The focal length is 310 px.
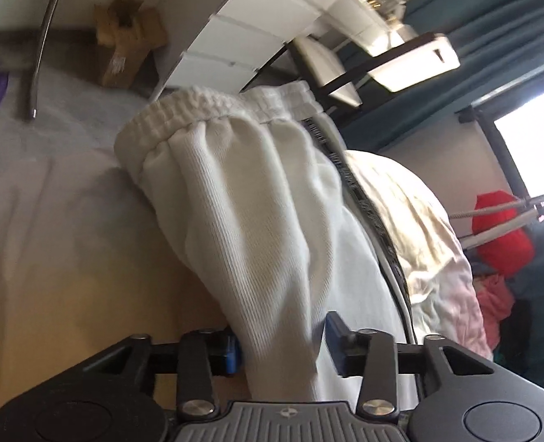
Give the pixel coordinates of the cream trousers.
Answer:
[269,221]

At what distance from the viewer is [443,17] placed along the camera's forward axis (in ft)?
4.372

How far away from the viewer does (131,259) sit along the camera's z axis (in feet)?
0.597

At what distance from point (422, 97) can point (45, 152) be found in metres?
1.810

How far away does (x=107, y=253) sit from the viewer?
174 millimetres

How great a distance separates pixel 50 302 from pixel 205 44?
1.024 meters

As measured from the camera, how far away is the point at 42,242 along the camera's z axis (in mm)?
146

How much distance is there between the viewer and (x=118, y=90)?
1031mm

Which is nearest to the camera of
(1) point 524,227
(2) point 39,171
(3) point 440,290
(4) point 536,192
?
(2) point 39,171

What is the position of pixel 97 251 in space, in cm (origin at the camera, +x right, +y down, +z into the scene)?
(-10.9, 1.7, 17.0)

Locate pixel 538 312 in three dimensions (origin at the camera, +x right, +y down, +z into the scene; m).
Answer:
(1.527, 0.494, 1.213)

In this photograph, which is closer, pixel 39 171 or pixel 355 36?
pixel 39 171

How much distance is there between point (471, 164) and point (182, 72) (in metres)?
1.555

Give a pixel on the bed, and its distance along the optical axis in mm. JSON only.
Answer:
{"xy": [31, 246], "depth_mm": 140}

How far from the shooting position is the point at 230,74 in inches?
44.77

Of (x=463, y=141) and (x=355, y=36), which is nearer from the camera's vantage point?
(x=355, y=36)

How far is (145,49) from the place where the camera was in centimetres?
92.0

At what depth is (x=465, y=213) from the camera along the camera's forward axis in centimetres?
116.4

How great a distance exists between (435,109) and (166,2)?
1486 millimetres
